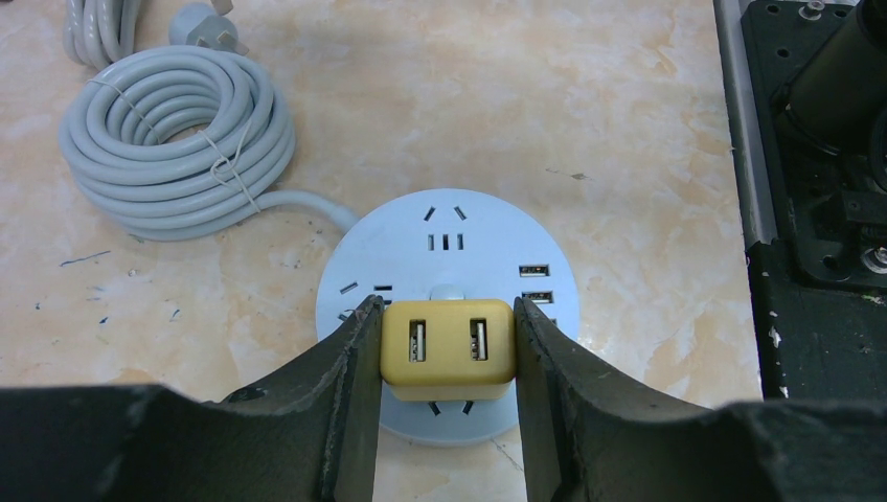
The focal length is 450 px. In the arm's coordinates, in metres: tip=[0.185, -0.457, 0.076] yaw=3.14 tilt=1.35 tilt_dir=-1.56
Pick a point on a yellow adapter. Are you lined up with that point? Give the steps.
Yellow adapter: at (448, 337)
Spot straight below the gripper: (450, 309)
Error right in the image ≈ 0.000 m
Error up in the image ≈ -0.013 m
Image right, in the arm's axes = (cos(yaw), sin(yaw)) = (cos(3.14), sin(3.14)) = (-1.000, 0.002)
Image up, in the arm's axes = (-sin(yaw), cos(yaw)) = (-0.002, -1.000)
Move = error right × image right + error up × image up = 0.000 × (-1.000, 0.002) + (-0.013) × (-0.002, -1.000) = (0.000, 0.013) m
Target = tip + move = (0.185, -0.457) + (0.000, 0.013) = (0.185, -0.444) m
Length of the move = √(0.000² + 0.013²) = 0.013 m
Lined up (within 0.02 m)? 0.013 < 0.02, so yes
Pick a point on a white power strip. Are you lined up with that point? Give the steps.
White power strip: at (448, 245)
Spot straight below the gripper: (450, 309)
Error right in the image ≈ -0.003 m
Error up in the image ≈ 0.042 m
Image right, in the arm's axes = (cos(yaw), sin(yaw)) = (cos(3.14), sin(3.14)) = (-1.000, 0.002)
Image up, in the arm's axes = (-sin(yaw), cos(yaw)) = (-0.002, -1.000)
Move = error right × image right + error up × image up = -0.003 × (-1.000, 0.002) + 0.042 × (-0.002, -1.000) = (0.003, -0.042) m
Target = tip + move = (0.185, -0.457) + (0.003, -0.042) = (0.188, -0.499) m
Length of the move = √(0.003² + (-0.042)²) = 0.042 m
Lined up (within 0.02 m)? 0.042 ≥ 0.02, so no
